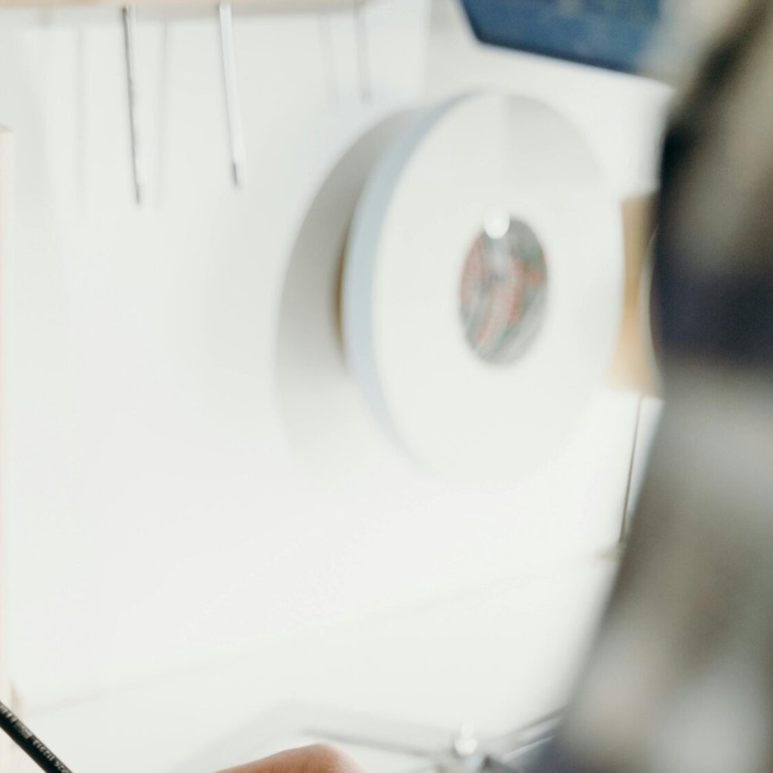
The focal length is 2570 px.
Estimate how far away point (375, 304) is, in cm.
148.2
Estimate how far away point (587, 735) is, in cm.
67.9
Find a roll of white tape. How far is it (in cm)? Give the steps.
Pixel: (483, 283)
Edges: (469, 477), (493, 92)
Size in pixels = sqrt((493 - 469)^2 + (477 - 92)^2) = 386 px
Physical size: about 23.2 cm
Depth = focal length * physical size / size in pixels = 2570 * 23.2 / 386 = 154.5 cm
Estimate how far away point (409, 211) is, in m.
1.482
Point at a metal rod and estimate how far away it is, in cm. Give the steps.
Pixel: (132, 103)
Edges: (126, 8), (139, 202)
Size in pixels = sqrt((139 - 126)^2 + (202 - 8)^2) = 194 px
Physical size: about 10.1 cm
Depth = focal length * physical size / size in pixels = 2570 * 10.1 / 194 = 133.8 cm
